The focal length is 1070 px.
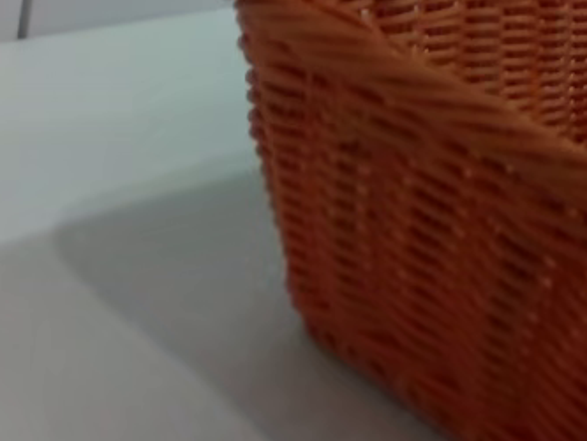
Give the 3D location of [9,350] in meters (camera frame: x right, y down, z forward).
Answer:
(-0.066, 0.030, 0.258)

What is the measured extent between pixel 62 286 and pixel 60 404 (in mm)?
45

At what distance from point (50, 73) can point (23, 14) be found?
23mm

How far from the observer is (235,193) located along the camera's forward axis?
0.349 m

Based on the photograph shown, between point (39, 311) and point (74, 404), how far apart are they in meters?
0.034

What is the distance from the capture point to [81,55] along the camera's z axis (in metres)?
0.411

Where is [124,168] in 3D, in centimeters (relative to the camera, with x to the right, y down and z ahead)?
(-5.4, -1.7, 34.5)

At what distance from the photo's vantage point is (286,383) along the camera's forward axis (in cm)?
27.2

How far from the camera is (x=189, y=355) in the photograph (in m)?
0.273

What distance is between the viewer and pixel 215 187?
1.144 ft

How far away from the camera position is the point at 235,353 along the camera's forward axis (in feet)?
0.909

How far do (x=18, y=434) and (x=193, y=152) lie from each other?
0.487 feet

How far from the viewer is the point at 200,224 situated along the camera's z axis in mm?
327

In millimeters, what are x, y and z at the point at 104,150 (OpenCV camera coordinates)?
(-61, -23, 351)

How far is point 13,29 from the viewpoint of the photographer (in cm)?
39.0

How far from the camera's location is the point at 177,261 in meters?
0.306
